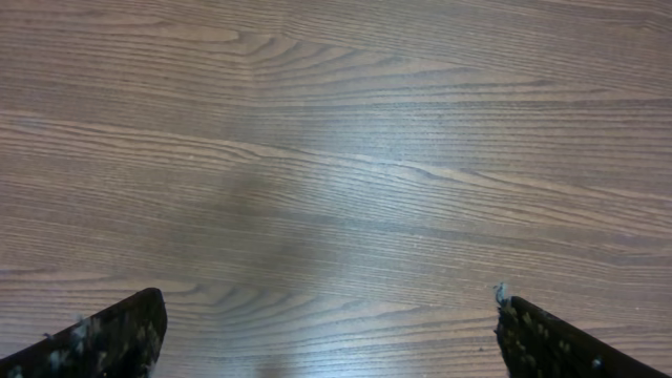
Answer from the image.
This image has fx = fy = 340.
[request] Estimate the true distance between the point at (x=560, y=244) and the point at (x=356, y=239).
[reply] 24.8 cm
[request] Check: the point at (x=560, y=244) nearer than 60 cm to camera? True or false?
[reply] true
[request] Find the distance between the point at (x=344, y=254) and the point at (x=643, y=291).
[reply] 37.3 cm
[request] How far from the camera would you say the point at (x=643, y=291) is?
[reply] 41.7 cm
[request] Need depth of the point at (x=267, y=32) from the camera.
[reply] 38.4 cm
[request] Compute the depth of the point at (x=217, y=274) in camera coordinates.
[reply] 38.0 cm
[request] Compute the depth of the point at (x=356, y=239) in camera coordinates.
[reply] 39.1 cm
